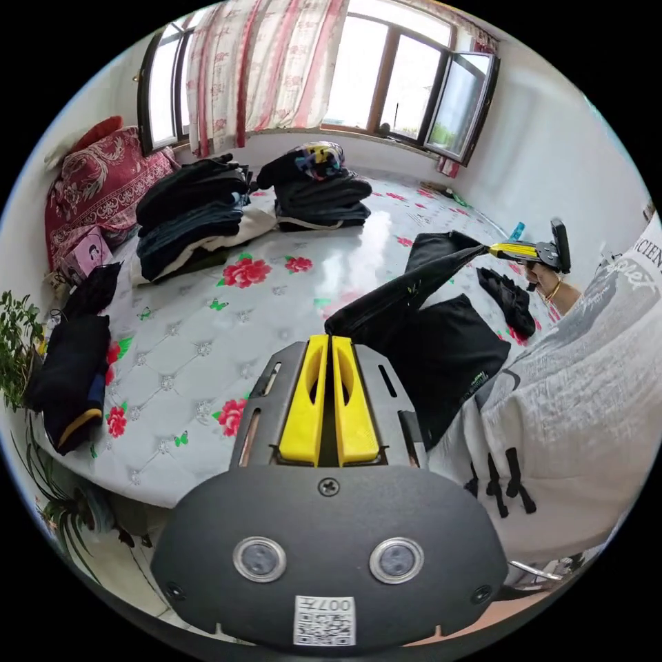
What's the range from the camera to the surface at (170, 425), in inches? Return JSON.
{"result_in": 10.2}

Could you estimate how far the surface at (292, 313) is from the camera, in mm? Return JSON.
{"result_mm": 430}

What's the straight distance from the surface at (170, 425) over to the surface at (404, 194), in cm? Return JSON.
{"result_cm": 172.2}

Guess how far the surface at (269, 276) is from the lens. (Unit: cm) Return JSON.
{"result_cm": 49.0}

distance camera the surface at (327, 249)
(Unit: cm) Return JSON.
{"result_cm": 58.4}

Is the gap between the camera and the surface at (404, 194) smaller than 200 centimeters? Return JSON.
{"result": true}

